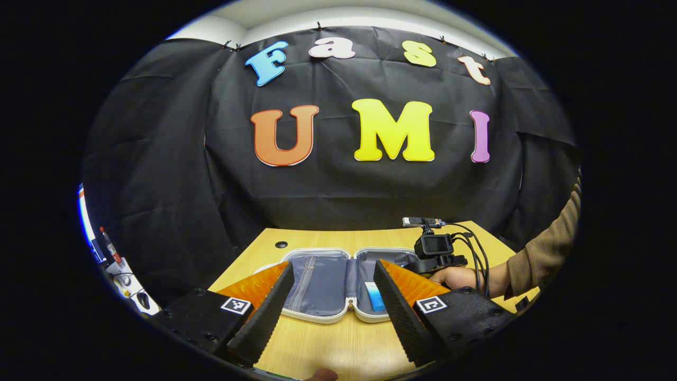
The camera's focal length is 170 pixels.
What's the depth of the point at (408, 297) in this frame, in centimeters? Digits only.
7.9
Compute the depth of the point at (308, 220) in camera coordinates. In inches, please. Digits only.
28.7
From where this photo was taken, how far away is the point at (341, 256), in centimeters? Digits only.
46.0
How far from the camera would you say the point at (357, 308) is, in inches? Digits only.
10.0
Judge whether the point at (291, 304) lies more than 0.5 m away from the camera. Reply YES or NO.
NO
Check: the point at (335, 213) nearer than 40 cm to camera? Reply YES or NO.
NO
